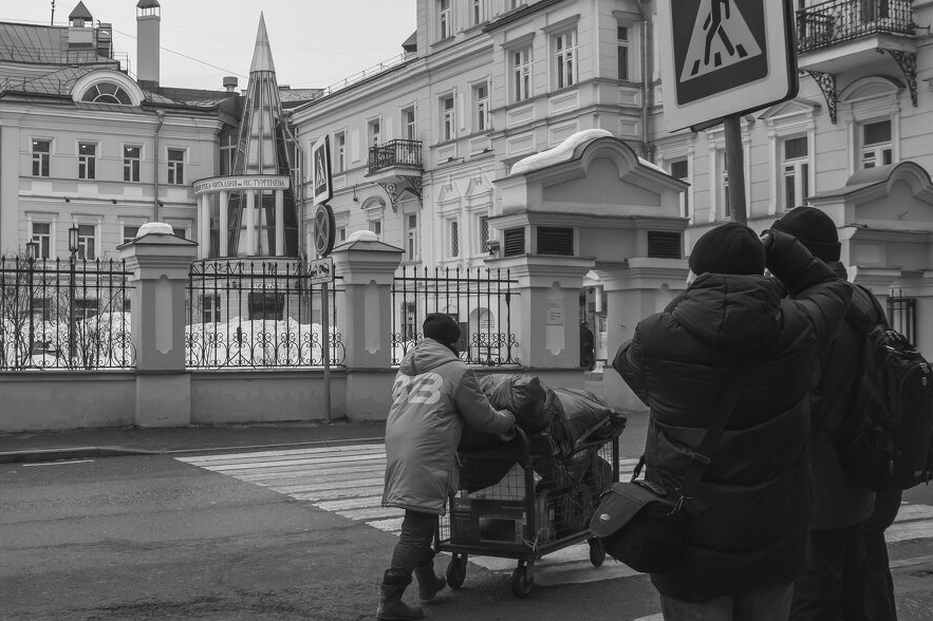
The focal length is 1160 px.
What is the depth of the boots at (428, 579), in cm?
652.0
